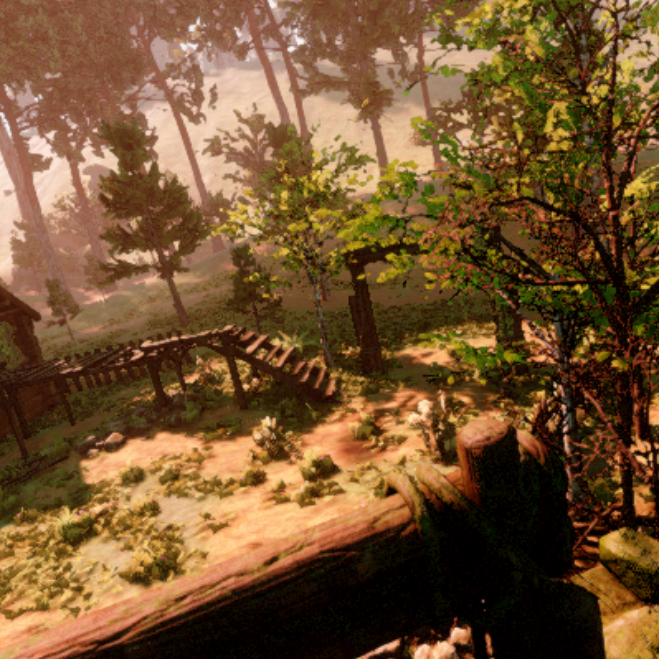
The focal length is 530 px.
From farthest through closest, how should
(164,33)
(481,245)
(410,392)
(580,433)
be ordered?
(164,33), (410,392), (481,245), (580,433)

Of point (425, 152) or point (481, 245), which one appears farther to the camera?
point (425, 152)

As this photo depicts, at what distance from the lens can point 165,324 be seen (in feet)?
83.2

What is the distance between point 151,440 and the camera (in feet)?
40.8

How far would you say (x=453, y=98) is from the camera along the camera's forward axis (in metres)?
70.0

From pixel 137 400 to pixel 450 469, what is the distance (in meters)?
11.0

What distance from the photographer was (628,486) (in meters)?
4.06

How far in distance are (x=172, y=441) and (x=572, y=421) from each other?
9.00 metres

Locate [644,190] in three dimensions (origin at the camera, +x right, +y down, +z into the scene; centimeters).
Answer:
(397, -173, 647)

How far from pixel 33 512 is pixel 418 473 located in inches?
426

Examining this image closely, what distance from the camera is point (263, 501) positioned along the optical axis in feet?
30.0

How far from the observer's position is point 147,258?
2228 inches

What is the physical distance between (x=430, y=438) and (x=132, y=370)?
13651 millimetres

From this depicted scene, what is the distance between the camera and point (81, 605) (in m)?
7.37

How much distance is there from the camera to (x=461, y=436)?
1.50 meters

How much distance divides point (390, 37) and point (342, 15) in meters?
5.50

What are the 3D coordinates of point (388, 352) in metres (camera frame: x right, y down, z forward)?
(1.79, 0.71, 15.49)

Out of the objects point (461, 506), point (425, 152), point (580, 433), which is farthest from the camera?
point (425, 152)

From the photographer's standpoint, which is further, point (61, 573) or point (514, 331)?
point (514, 331)

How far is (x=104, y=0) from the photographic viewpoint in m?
39.9

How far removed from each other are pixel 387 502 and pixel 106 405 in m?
17.3

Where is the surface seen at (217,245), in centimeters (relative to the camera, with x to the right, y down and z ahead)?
(-986, -740, 4799)

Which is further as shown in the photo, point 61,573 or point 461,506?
point 61,573
